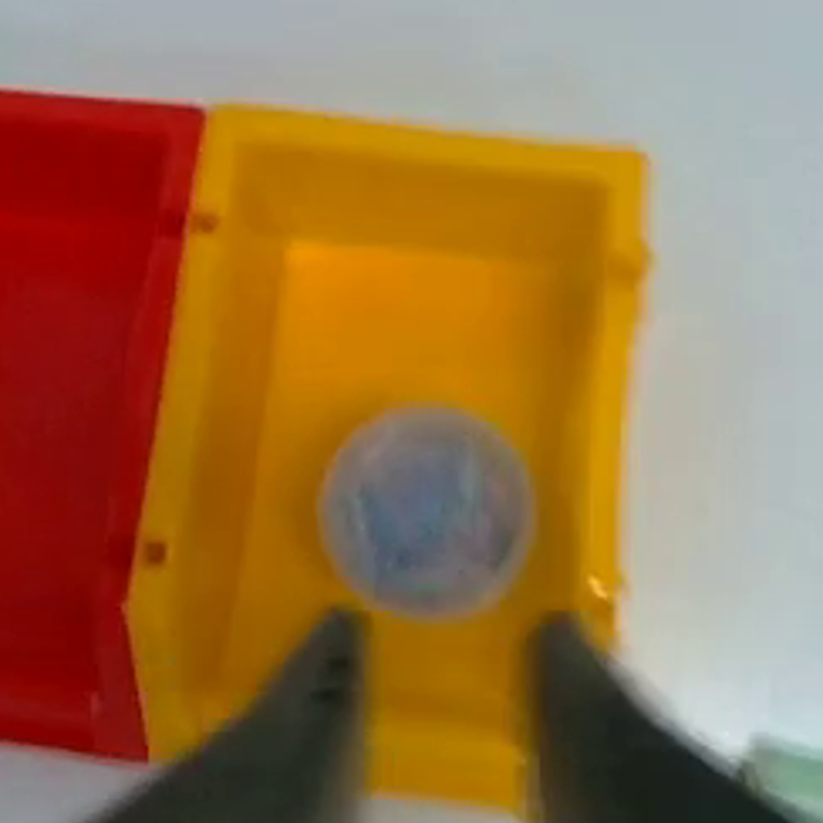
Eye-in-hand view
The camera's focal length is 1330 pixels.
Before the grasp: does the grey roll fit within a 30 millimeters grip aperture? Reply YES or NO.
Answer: NO.
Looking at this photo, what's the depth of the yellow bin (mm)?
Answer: The yellow bin sits about 419 millimeters away.
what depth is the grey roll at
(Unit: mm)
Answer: 365 millimeters, roughly.
